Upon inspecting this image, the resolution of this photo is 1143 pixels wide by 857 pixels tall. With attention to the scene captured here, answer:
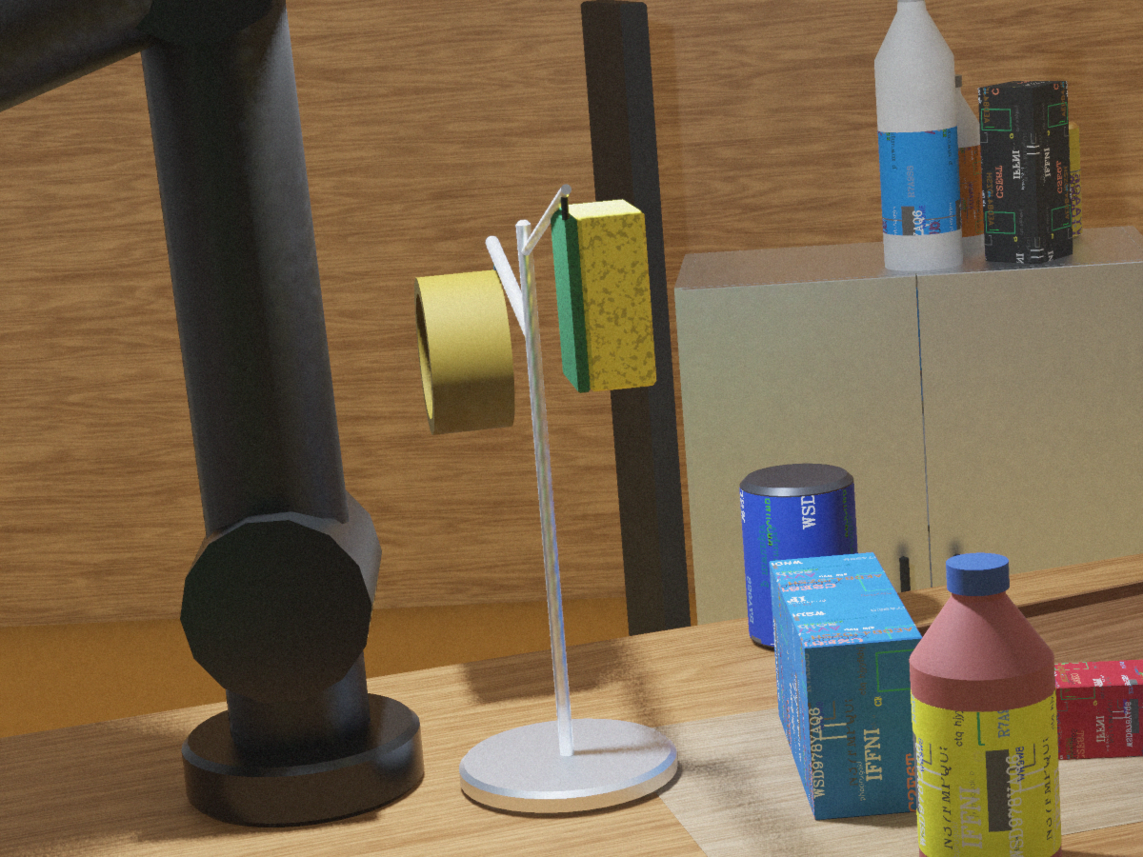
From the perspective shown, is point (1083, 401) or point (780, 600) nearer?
point (780, 600)

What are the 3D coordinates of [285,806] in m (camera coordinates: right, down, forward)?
(-0.157, 0.207, 1.346)

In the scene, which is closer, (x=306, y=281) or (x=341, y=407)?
(x=306, y=281)

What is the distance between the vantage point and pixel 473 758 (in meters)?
1.40

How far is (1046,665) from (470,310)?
0.43 m

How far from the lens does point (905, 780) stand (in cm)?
129.6

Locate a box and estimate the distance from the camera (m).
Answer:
(845, 683), 1.284 m

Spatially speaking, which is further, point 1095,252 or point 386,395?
point 386,395

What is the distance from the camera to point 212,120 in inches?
50.94

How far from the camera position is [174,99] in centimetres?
129.6

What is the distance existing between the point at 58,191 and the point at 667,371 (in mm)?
1223

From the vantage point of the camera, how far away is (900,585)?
278.9cm

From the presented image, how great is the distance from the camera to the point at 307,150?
4.08m

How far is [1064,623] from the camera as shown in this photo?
1.59 meters

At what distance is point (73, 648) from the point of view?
414.9 centimetres

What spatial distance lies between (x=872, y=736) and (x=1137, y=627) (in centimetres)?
34.6

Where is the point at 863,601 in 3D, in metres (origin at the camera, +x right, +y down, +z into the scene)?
(0.161, 0.095, 1.350)

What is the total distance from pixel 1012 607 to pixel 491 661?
1.688ft
